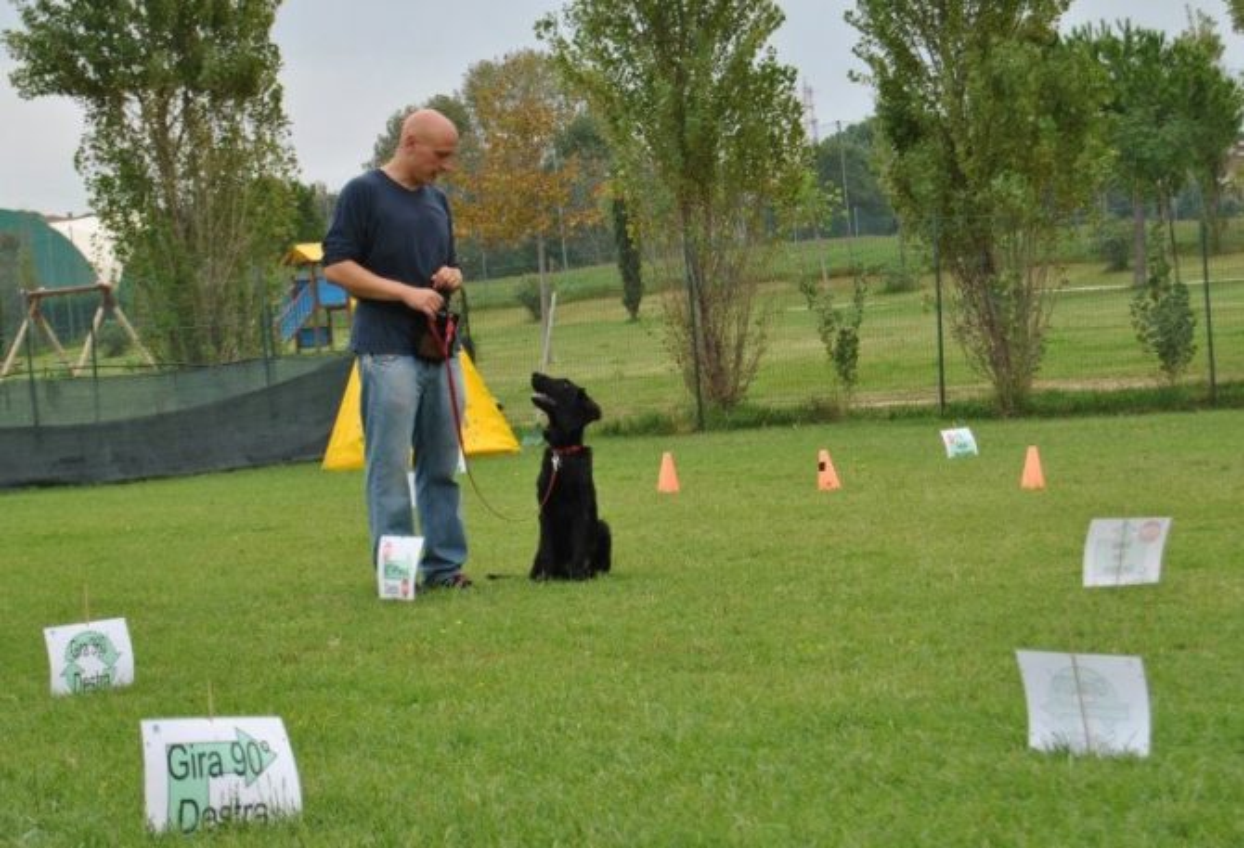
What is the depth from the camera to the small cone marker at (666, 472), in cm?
1271.1
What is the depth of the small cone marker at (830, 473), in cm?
1189.1
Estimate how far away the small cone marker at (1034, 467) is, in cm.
1108.6
